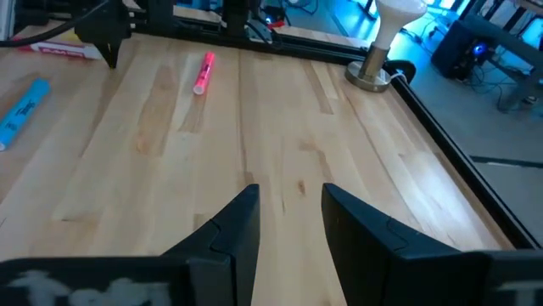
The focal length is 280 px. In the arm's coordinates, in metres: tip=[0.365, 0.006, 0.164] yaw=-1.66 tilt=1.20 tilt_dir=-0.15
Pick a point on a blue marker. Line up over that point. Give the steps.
Blue marker: at (18, 116)
Spot straight below the gripper: below the picture
Error right in the picture ≈ -0.281 m
Error up in the picture ≈ 0.189 m
Picture right, in the arm's axes = (cos(yaw), sin(yaw)) = (cos(-1.66), sin(-1.66)) = (-0.089, -0.996)
Picture up, in the arm's axes = (-sin(yaw), cos(yaw)) = (0.996, -0.089)
Move = error right * picture right + error up * picture up = -0.281 * (-0.089, -0.996) + 0.189 * (0.996, -0.089) = (0.213, 0.263) m
Target = tip + move = (0.365, 0.006) + (0.213, 0.263) = (0.578, 0.269) m
Distance to move = sqrt(0.213^2 + 0.263^2) = 0.338 m
Lined up to begin with (within 0.02 m)? 0.338 >= 0.02, so no
